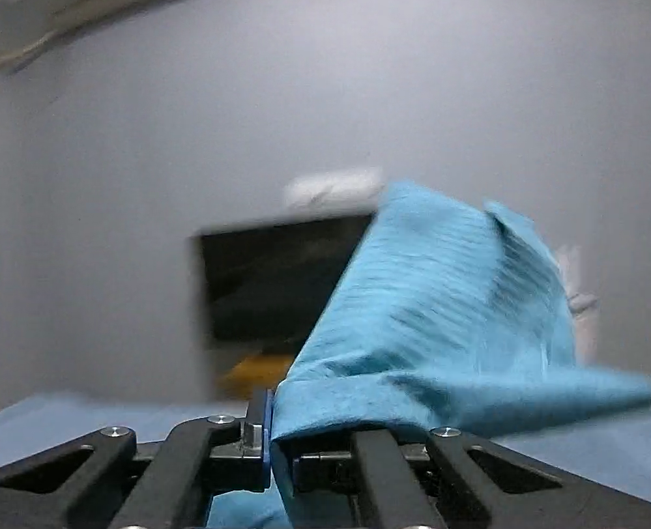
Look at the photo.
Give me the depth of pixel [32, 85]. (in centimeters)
About 219.6 centimeters.

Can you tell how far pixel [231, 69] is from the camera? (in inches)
It's about 78.8 inches away.

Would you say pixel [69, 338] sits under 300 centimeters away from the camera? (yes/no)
Yes

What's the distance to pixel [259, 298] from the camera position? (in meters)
Maybe 1.854 meters.

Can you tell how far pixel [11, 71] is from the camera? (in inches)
Looks like 84.3 inches.

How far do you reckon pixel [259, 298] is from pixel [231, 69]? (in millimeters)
Just about 1018 millimeters.

